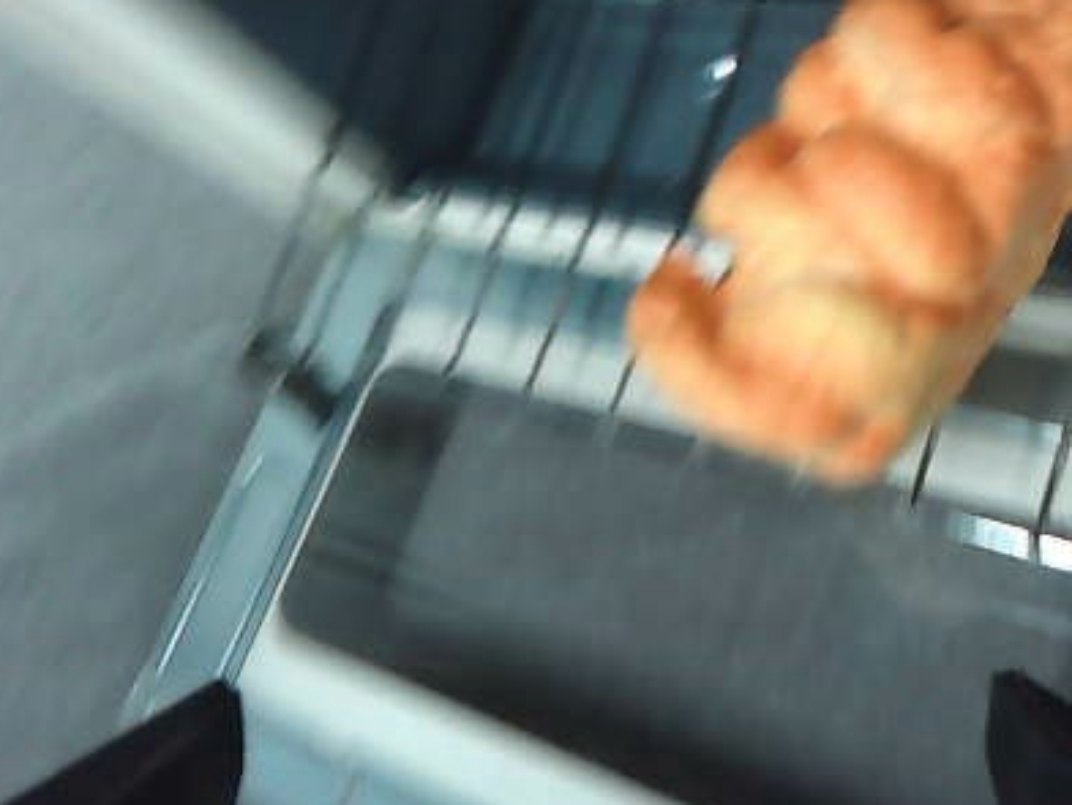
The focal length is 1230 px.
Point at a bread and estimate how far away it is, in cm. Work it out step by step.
Pixel: (928, 151)
Endpoints: (779, 101), (1039, 277)
Apparent size = sqrt((1039 - 779)^2 + (277 - 101)^2) = 314 px
Actual size: about 5.7 cm
Distance = focal length * actual size / apparent size = 1230 * 5.7 / 314 = 22.3 cm
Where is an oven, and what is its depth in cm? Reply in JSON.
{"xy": [631, 697], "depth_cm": 32.6}
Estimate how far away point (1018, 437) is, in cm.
30.0
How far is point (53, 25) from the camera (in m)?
0.277
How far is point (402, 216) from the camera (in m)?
0.353
